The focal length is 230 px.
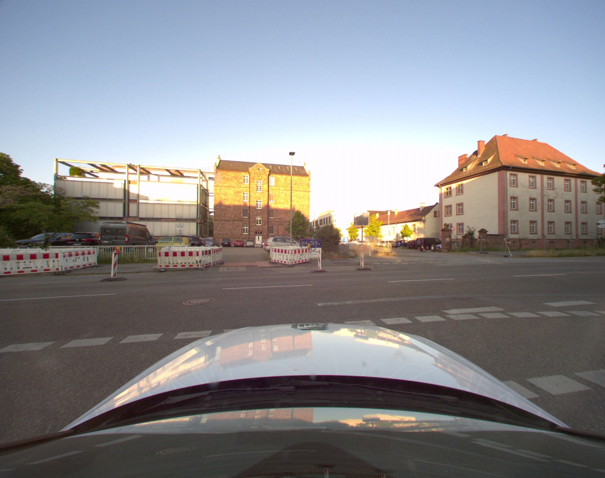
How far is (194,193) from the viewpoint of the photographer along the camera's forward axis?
1953 inches

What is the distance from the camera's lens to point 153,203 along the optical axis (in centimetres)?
4771

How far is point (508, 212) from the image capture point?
3146 cm

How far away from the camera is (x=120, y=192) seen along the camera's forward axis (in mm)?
46447

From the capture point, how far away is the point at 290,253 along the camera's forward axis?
1413 centimetres

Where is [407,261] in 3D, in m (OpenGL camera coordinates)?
(7.17, -1.71, -16.12)

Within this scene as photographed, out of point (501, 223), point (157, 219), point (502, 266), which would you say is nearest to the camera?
point (502, 266)

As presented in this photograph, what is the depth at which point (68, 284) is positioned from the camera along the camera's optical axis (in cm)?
815

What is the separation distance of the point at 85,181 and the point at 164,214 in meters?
15.4

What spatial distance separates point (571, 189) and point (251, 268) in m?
50.2

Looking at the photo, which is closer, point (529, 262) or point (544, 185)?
point (529, 262)

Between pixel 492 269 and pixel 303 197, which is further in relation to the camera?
pixel 303 197

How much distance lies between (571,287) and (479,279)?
2333mm

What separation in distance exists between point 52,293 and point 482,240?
3268 cm

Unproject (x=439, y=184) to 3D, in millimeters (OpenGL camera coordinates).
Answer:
(24364, 9677, -41639)

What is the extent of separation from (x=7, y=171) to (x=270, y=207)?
144ft

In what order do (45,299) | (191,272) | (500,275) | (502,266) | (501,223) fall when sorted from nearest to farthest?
1. (45,299)
2. (500,275)
3. (191,272)
4. (502,266)
5. (501,223)

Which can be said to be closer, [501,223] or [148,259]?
[148,259]

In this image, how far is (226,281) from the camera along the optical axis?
8462 millimetres

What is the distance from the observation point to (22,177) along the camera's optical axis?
37.3 metres

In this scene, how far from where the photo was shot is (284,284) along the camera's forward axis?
307 inches

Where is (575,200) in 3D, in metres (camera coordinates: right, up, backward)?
(41.74, 5.75, -35.20)

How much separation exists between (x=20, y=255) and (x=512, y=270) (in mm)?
23176
